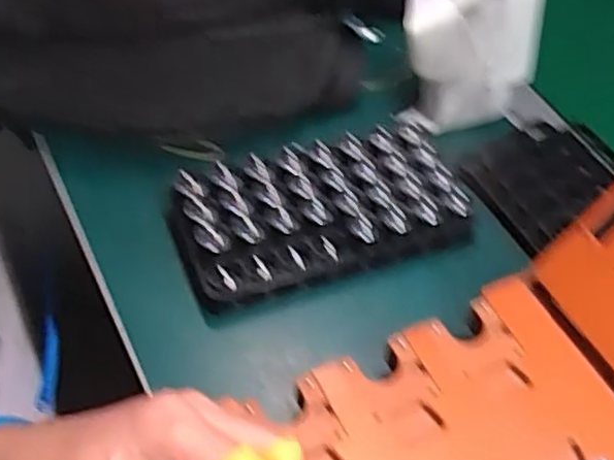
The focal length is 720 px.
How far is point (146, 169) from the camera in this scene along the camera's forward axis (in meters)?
0.515

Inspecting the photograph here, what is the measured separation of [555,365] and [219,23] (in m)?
0.362

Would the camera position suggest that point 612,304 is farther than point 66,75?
No

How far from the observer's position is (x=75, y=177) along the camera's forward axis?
51.8 centimetres

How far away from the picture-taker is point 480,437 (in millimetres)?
381

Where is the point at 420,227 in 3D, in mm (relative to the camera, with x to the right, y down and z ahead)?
(75, -1, 474)

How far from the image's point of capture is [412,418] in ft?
1.260

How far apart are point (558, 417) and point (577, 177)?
0.212m

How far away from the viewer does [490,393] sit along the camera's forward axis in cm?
39.9

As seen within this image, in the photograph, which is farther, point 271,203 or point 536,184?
point 536,184

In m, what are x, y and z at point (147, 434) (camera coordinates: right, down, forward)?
(-0.062, 0.079, 0.275)

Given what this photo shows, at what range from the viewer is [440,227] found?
479mm

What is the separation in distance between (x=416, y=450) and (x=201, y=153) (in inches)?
10.83

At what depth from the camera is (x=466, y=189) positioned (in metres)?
0.501

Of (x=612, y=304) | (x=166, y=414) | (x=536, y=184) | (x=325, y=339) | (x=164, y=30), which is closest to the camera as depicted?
(x=166, y=414)

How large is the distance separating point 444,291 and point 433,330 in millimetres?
63

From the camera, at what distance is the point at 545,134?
1.887 ft

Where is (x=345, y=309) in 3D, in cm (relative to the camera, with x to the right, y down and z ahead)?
(2.5, 5.2, 46.5)

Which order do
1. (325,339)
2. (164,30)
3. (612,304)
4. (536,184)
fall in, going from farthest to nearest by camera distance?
(164,30)
(536,184)
(325,339)
(612,304)

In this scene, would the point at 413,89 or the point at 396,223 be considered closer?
the point at 396,223

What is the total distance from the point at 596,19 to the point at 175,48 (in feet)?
2.486

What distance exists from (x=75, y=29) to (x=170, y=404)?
40.4 centimetres

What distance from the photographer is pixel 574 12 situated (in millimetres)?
1085
